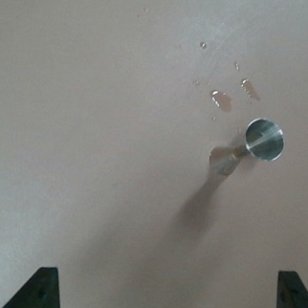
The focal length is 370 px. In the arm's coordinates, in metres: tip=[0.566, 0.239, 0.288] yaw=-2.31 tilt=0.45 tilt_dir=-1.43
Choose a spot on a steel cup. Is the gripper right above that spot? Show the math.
Steel cup: pixel (255, 145)
Where the gripper would land: (111, 261)
Error right in the picture ≈ 0.151 m
Error up in the picture ≈ 0.127 m
Picture right, in the arm's axes = (cos(yaw), sin(yaw)) = (cos(-2.31), sin(-2.31)) = (-0.674, -0.739)
Picture up, in the arm's axes = (-sin(yaw), cos(yaw)) = (0.739, -0.674)
Move = error right * picture right + error up * picture up = 0.151 * (-0.674, -0.739) + 0.127 * (0.739, -0.674) = (-0.008, -0.197) m
New position = tip + move = (0.566, 0.239) + (-0.008, -0.197) = (0.558, 0.042) m
Length of the move = sqrt((-0.008)^2 + (-0.197)^2) = 0.197 m
Lined up (within 0.02 m)? 0.197 >= 0.02, so no
